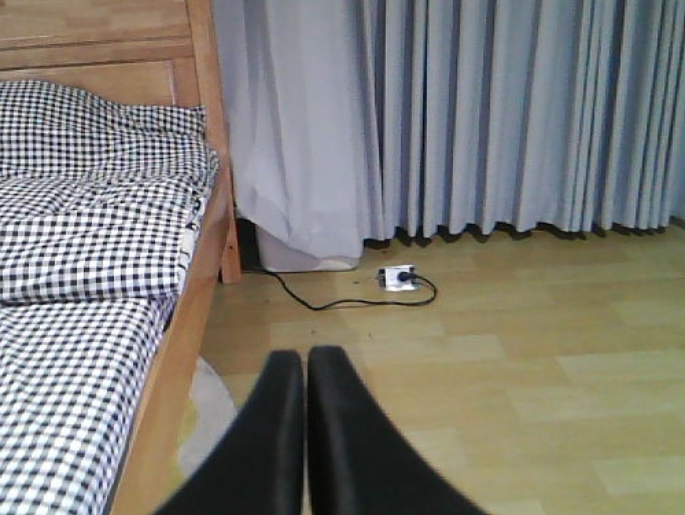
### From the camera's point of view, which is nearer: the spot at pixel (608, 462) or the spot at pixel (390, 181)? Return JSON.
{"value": "spot at pixel (608, 462)"}

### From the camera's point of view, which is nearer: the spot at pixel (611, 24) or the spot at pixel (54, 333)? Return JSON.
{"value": "spot at pixel (54, 333)"}

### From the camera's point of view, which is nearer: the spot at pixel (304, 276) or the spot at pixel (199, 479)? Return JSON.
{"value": "spot at pixel (199, 479)"}

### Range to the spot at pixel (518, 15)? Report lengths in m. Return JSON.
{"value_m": 2.12}

